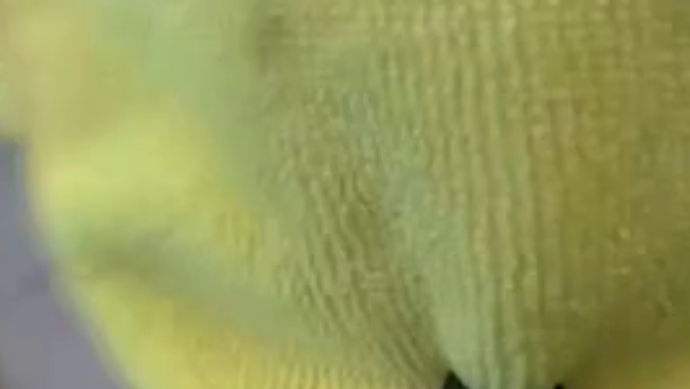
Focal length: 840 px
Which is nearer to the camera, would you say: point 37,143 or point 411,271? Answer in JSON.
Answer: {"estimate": "point 411,271"}
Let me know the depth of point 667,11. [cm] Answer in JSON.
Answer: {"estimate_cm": 9.4}
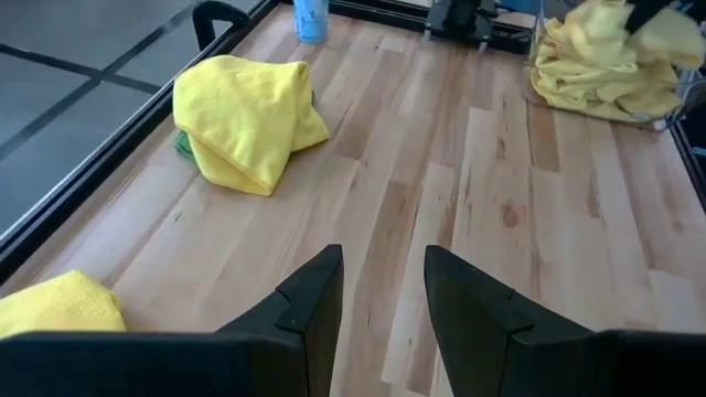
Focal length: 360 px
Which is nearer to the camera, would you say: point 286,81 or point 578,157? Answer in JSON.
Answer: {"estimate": "point 286,81"}
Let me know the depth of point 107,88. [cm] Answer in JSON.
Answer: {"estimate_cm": 187.4}
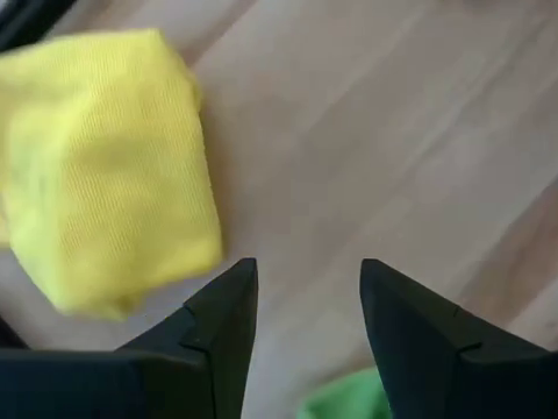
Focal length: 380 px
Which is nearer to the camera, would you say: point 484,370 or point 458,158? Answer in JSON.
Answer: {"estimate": "point 484,370"}
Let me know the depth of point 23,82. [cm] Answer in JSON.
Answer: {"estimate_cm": 22.7}
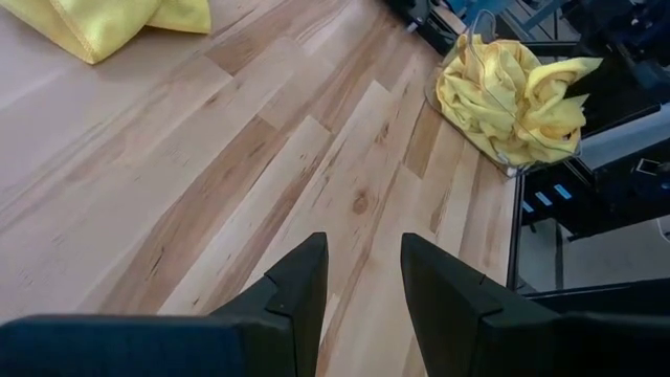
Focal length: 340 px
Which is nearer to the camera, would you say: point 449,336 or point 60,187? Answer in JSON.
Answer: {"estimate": "point 449,336"}
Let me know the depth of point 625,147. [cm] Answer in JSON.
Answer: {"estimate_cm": 241.1}
